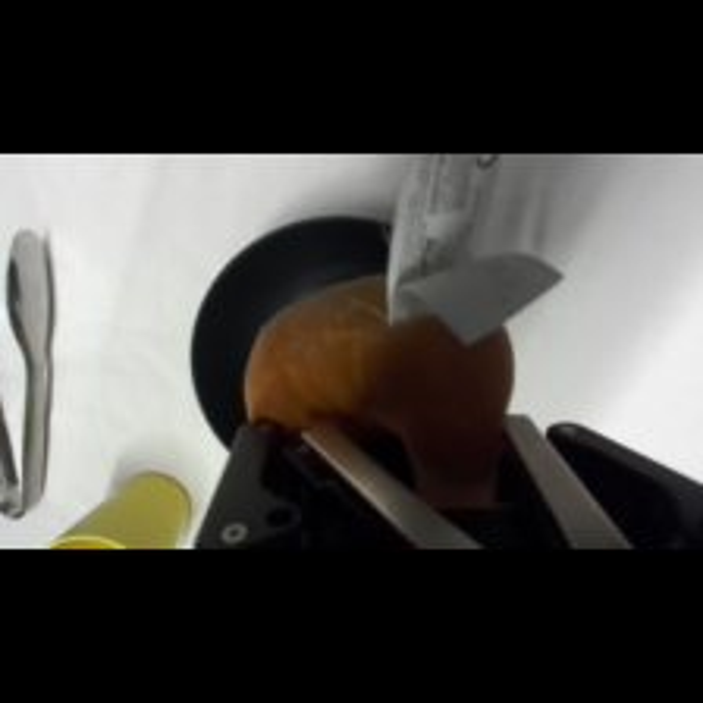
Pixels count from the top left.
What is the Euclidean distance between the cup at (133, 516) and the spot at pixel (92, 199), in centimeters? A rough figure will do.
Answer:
~22cm
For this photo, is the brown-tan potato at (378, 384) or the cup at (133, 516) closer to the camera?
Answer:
The brown-tan potato
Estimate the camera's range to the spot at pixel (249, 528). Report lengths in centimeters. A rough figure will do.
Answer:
~8cm
